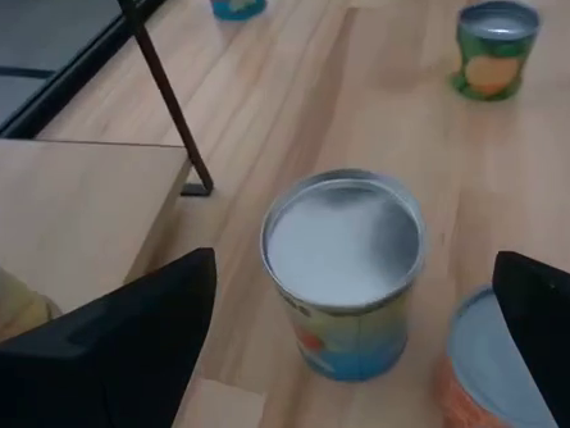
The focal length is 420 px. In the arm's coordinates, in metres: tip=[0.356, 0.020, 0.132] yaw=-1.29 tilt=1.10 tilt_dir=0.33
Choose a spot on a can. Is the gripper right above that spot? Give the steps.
Can: pixel (343, 274)
Spot straight below the gripper: (372, 424)
Error right in the picture ≈ -0.007 m
Error up in the picture ≈ 0.028 m
Picture right, in the arm's axes = (cos(yaw), sin(yaw)) = (cos(-1.29), sin(-1.29)) = (0.277, -0.961)
Picture up, in the arm's axes = (-sin(yaw), cos(yaw)) = (0.961, 0.277)
Move = error right · picture right + error up · picture up = -0.007 · (0.277, -0.961) + 0.028 · (0.961, 0.277) = (0.025, 0.014) m
New position = tip + move = (0.356, 0.020) + (0.025, 0.014) = (0.381, 0.034) m
Length of the move = √(0.025² + 0.014²) = 0.029 m
Lined up (within 0.02 m)? 0.029 ≥ 0.02, so no
